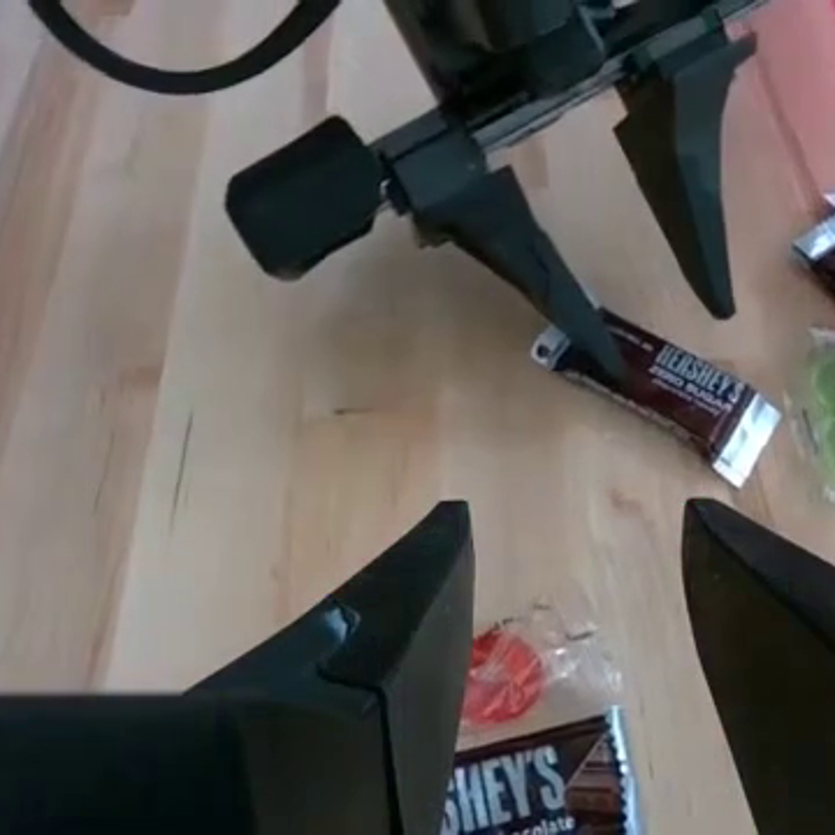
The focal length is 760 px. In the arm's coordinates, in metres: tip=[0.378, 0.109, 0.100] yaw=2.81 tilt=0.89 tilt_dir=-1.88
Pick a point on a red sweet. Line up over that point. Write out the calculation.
Red sweet: at (511, 676)
Going straight down, the gripper lands at: (576, 686)
Gap right in the image: about -0.016 m
Gap up in the image: about 0.002 m
Image right, in the arm's axes = (cos(yaw), sin(yaw)) = (cos(2.81), sin(2.81)) = (-0.946, 0.326)
Image up, in the arm's axes = (-sin(yaw), cos(yaw)) = (-0.326, -0.946)
Move = gap right * image right + gap up * image up = -0.016 * (-0.946, 0.326) + 0.002 * (-0.326, -0.946) = (0.014, -0.007) m
New position = tip + move = (0.378, 0.109) + (0.014, -0.007) = (0.392, 0.102) m
Distance to move = sqrt(0.014^2 + (-0.007)^2) = 0.016 m
Lined up before moving (within 0.02 m)? 0.016 < 0.02, so yes
